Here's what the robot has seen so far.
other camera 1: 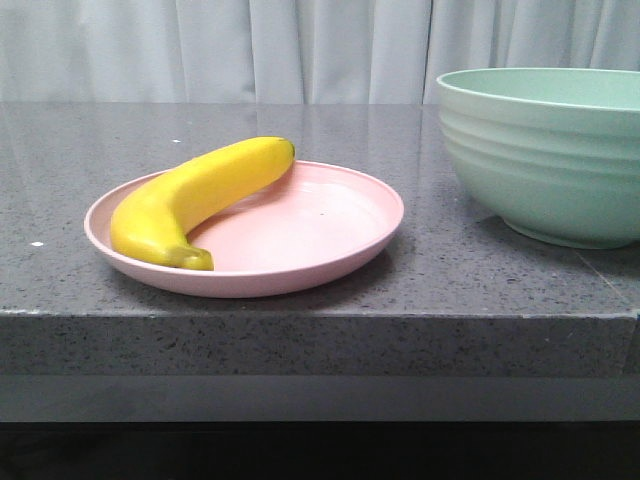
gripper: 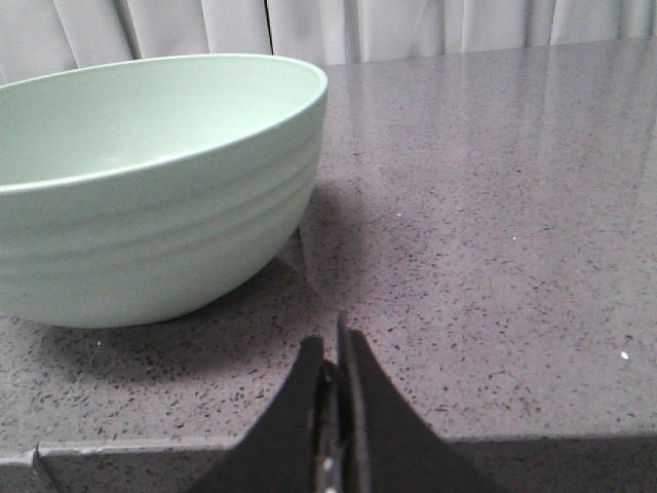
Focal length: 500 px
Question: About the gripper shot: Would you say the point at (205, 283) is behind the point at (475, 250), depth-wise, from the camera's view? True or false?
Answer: false

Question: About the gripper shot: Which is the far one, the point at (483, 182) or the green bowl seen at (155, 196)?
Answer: the point at (483, 182)

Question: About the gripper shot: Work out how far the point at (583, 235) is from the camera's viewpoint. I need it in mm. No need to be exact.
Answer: 277 millimeters

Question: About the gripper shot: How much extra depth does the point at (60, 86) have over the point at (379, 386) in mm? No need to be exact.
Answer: 212 millimeters

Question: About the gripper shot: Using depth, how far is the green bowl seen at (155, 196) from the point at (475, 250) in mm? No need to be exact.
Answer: 178 millimeters

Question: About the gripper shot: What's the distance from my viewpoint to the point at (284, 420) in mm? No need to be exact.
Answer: 79 millimeters

